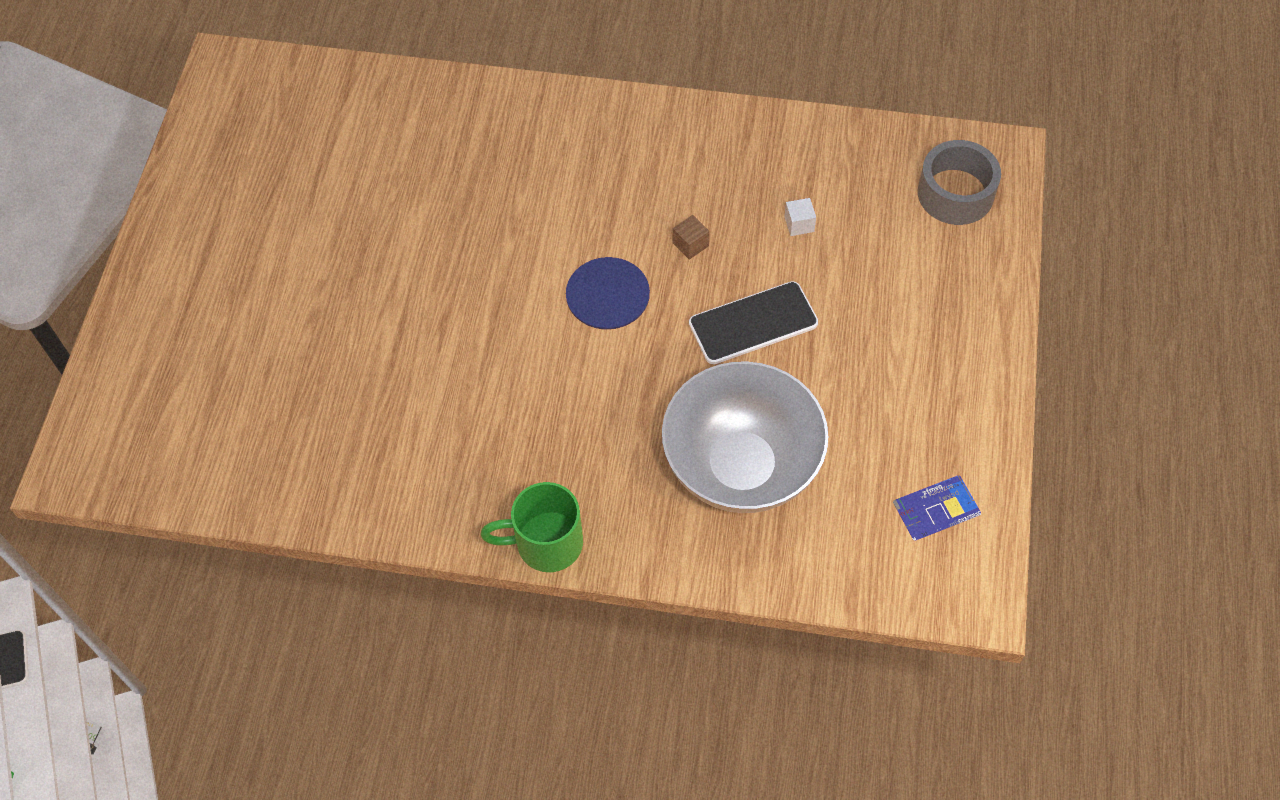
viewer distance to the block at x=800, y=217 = 1.88 m
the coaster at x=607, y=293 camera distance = 1.86 m
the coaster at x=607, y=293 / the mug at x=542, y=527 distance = 0.32 m
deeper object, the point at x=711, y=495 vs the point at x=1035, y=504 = The point at x=1035, y=504
